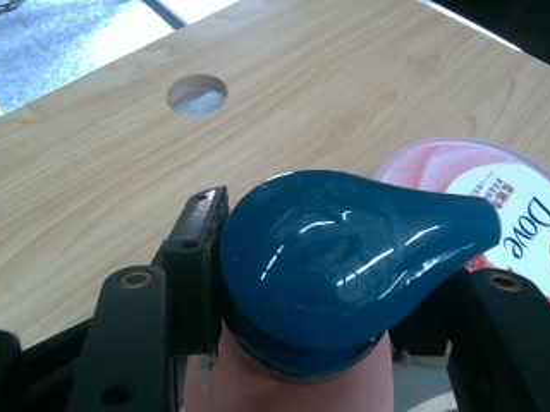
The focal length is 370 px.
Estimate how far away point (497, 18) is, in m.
1.057
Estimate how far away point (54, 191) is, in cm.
25.6
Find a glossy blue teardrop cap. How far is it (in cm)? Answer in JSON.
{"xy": [342, 244], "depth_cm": 7.1}
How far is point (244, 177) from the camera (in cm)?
26.0
